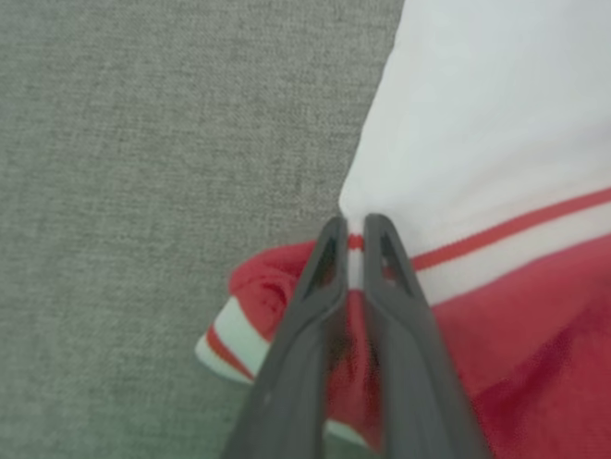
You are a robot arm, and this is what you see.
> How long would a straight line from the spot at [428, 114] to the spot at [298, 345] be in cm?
7.7 cm
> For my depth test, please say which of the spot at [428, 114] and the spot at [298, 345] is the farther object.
the spot at [428, 114]
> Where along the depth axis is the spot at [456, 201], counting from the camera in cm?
10.9 cm
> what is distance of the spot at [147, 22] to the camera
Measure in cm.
13.2 cm
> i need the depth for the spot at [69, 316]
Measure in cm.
10.6 cm
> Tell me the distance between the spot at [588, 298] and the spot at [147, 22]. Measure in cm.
14.0 cm
